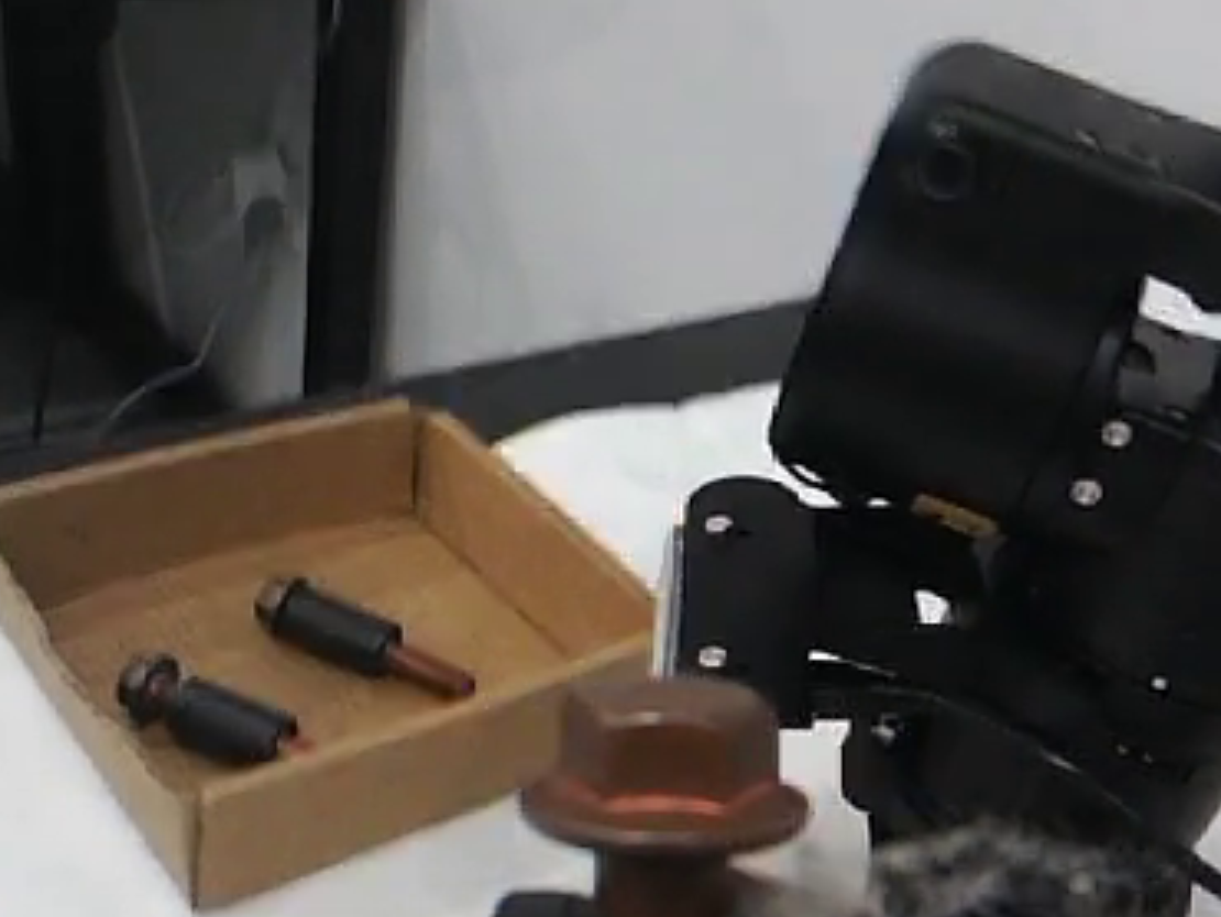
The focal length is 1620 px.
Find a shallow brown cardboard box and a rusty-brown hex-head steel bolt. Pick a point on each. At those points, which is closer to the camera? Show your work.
Shallow brown cardboard box: at (394, 790), depth ~ 43.7 cm
Rusty-brown hex-head steel bolt: at (655, 796), depth ~ 10.6 cm
Compare the depths: 10.6 < 43.7
Closer to the camera: rusty-brown hex-head steel bolt
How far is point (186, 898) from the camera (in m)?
0.420
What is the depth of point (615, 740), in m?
0.105
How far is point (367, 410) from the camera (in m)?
0.565
